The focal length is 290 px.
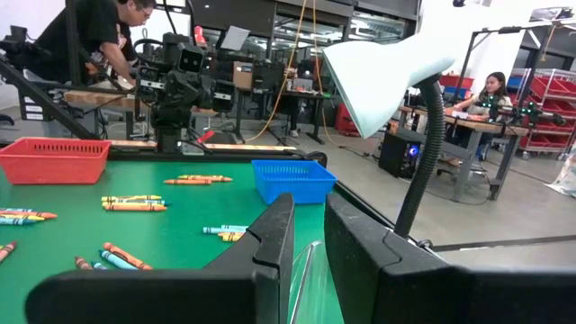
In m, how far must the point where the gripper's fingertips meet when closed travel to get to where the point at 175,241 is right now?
0.354

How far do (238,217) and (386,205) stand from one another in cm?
249.2

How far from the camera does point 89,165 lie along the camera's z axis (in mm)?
523

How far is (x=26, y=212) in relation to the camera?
16.25 inches

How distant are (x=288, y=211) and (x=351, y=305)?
0.031 metres

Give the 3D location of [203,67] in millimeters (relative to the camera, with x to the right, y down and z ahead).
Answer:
(-163, -185, 586)

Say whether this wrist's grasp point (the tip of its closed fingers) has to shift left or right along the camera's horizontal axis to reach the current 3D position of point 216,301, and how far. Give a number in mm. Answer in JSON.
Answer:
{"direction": "left", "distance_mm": 19}

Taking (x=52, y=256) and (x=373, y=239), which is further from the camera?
(x=52, y=256)

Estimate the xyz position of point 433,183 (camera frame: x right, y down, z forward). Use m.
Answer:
(1.786, 0.288, 3.516)

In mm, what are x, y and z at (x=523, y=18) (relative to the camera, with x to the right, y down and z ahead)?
(3437, -2030, 4180)

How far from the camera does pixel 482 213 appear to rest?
2898 mm

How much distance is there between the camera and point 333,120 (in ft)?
18.322

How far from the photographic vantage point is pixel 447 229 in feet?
8.165

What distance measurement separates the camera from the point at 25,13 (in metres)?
2.721

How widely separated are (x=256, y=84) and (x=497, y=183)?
3.255 meters

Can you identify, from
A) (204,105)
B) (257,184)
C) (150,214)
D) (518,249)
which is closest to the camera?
(150,214)

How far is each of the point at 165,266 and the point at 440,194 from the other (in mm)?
3448

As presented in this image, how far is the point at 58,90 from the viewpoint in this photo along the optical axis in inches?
62.20

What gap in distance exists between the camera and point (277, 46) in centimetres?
481.5

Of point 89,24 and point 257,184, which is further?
point 89,24

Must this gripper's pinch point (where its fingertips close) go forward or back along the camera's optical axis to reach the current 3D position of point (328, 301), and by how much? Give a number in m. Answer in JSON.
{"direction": "forward", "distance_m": 0.229}

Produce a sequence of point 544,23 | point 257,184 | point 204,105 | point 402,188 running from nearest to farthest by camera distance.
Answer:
point 204,105 → point 257,184 → point 402,188 → point 544,23

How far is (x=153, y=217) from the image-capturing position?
46.3cm

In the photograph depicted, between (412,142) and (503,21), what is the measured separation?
2572 millimetres

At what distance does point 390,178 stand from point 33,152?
11.297 feet

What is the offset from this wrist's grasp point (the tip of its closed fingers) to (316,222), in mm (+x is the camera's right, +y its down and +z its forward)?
(44, 93, 405)
